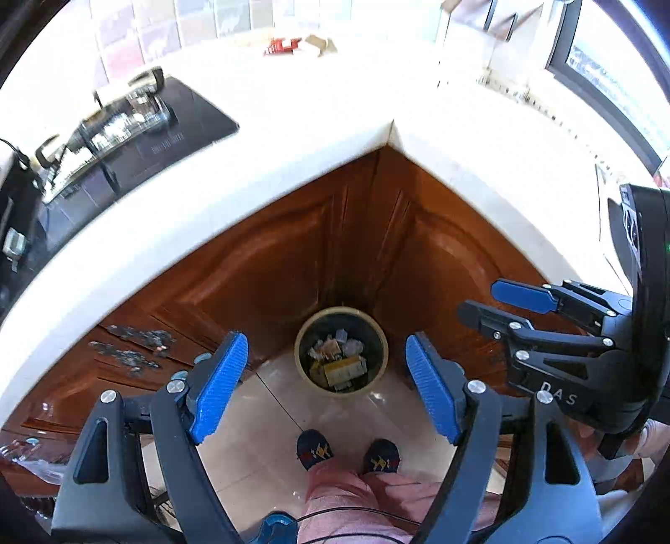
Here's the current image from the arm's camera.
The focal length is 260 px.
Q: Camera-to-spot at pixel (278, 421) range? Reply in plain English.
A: I'd say 0.747 metres.
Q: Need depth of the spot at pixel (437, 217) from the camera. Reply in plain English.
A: That's 0.320 metres.
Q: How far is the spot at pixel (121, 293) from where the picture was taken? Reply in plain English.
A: About 0.185 metres from the camera.
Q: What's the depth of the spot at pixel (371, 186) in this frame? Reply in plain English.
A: Looks like 0.387 metres.
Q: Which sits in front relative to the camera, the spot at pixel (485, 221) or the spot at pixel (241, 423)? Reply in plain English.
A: Going with the spot at pixel (485, 221).
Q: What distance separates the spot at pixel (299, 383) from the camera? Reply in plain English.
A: Approximately 0.813 metres.
